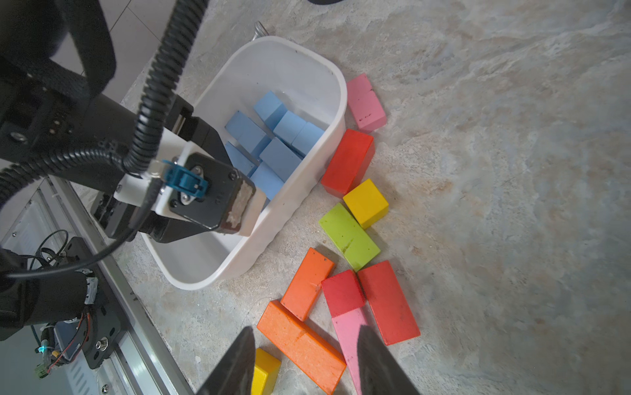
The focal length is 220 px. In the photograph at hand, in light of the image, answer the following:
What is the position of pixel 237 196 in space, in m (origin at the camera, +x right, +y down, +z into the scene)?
(-0.037, -0.006, 0.118)

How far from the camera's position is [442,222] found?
0.670ft

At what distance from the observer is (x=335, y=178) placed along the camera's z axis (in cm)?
21.9

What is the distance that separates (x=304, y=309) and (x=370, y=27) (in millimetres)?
328

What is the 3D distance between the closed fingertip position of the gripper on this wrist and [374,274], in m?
0.122

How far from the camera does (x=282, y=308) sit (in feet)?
0.734

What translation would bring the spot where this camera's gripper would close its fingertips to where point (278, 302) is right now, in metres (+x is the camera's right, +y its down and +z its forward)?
(-0.029, 0.040, 0.138)

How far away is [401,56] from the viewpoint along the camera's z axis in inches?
10.26

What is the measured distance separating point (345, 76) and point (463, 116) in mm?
142

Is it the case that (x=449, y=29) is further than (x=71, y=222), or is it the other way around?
(x=71, y=222)

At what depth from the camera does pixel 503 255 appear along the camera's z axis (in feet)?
0.603

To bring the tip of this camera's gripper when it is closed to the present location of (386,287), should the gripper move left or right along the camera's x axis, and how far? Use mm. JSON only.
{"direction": "right", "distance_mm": 70}

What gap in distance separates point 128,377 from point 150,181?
0.309m

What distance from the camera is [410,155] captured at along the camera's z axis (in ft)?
0.751

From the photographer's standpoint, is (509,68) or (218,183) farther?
(509,68)

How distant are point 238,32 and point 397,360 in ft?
1.605

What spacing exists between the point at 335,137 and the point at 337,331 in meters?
0.167

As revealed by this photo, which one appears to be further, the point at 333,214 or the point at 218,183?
the point at 333,214

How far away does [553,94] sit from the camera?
19.9cm

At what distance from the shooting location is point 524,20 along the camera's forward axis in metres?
0.223

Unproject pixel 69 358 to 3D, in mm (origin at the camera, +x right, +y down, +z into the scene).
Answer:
(-320, 187, 297)

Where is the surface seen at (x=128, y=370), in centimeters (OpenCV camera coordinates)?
(-23.0, 19.3, 28.5)

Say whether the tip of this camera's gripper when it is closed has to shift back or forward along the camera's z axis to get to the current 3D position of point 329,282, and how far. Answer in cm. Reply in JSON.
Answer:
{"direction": "forward", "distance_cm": 10.1}

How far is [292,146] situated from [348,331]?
0.599 feet

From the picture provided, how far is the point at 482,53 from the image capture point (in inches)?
9.02

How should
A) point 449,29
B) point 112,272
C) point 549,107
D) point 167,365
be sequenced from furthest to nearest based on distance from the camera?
1. point 112,272
2. point 167,365
3. point 449,29
4. point 549,107

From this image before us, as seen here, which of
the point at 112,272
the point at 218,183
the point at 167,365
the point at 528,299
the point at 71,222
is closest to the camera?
the point at 218,183
